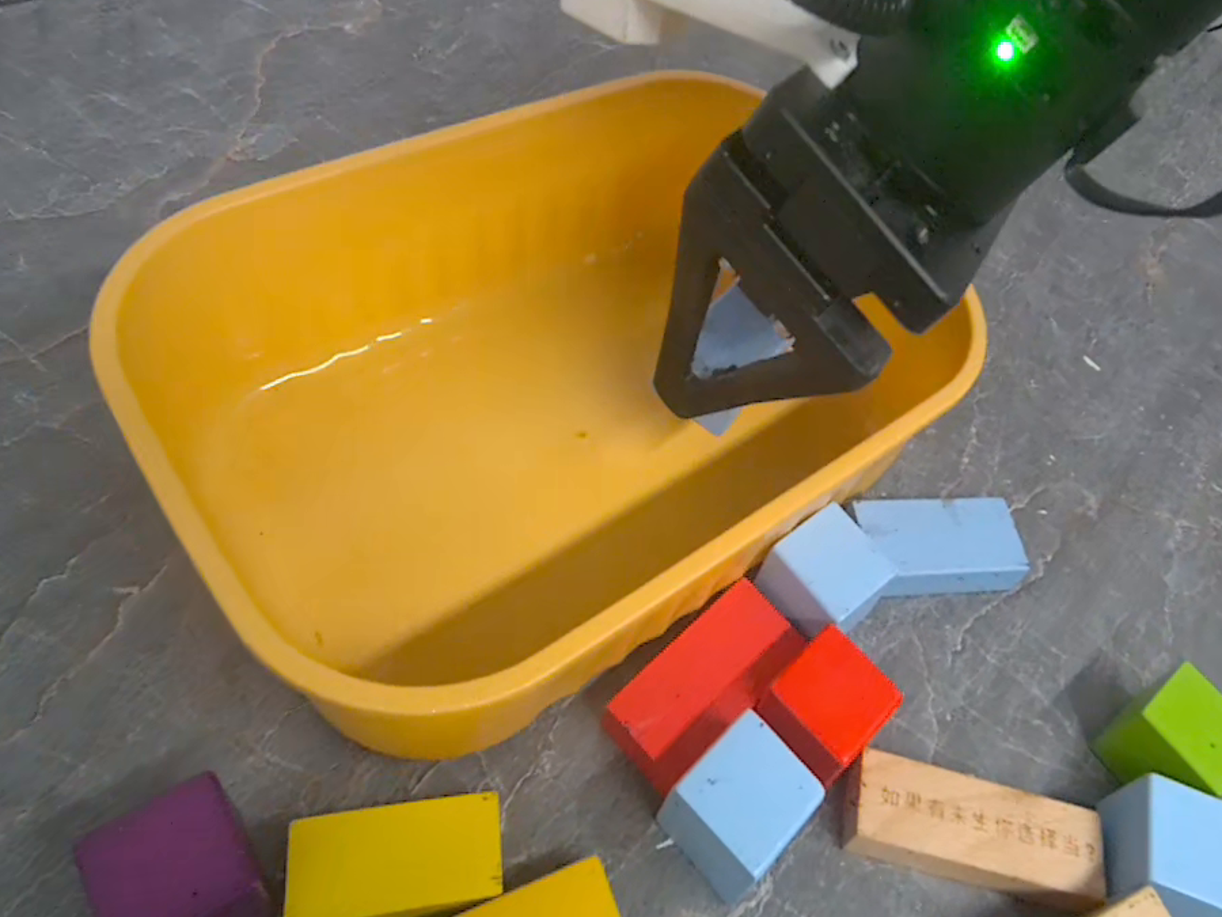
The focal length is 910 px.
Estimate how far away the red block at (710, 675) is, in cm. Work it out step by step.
True size ≈ 6.1 cm
Opposite edges: (629, 757), (776, 610)
Size in pixels = √((776 - 629)² + (757 - 610)²) = 208 px
Distance from the camera = focal length × true size / size in pixels = 910 × 6.1 / 208 = 26.7 cm
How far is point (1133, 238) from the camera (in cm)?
46.7
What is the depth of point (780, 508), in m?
0.241
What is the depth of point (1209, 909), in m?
0.250
